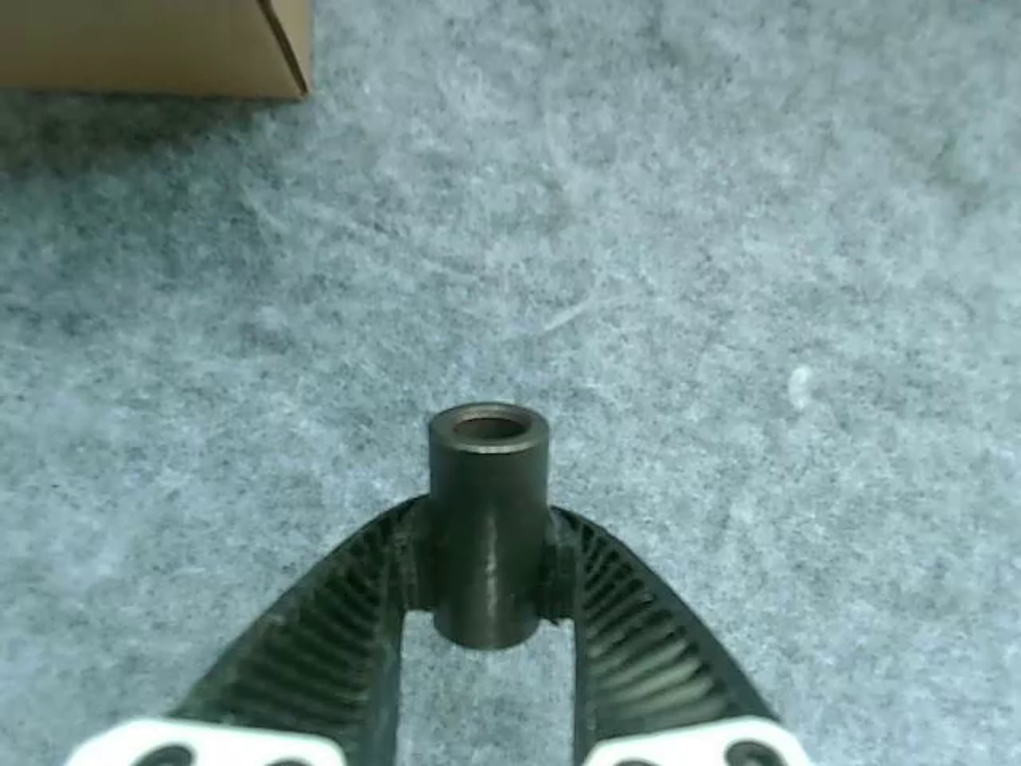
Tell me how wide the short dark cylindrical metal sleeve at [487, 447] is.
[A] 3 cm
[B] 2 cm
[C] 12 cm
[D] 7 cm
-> [B]
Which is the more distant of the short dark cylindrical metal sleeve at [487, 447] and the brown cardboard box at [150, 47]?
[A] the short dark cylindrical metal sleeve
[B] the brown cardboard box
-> [B]
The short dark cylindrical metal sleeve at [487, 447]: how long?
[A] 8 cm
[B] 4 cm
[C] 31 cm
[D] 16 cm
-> [B]
